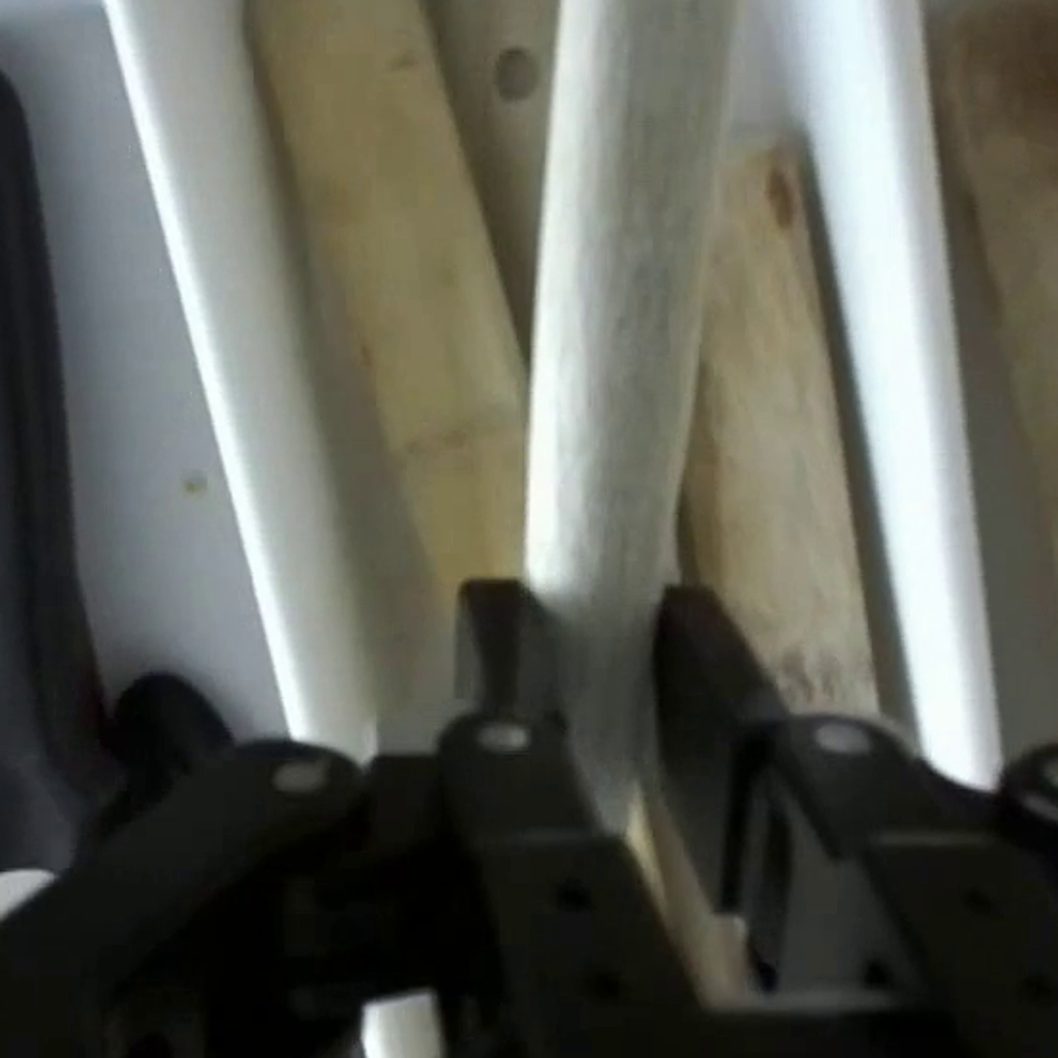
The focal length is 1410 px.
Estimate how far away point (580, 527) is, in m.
0.16
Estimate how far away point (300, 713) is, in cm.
21.5
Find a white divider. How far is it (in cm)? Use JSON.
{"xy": [242, 386], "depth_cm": 20.3}
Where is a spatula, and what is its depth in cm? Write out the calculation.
Location: (640, 262)
Opposite edges: (534, 322), (700, 337)
Size in the image = √((700 - 534)² + (337 - 322)²) = 167 px
True size ≈ 1.8 cm
Depth = focal length · true size / size in the image = 1410 · 1.8 / 167 = 15.2 cm
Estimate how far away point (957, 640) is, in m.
0.19
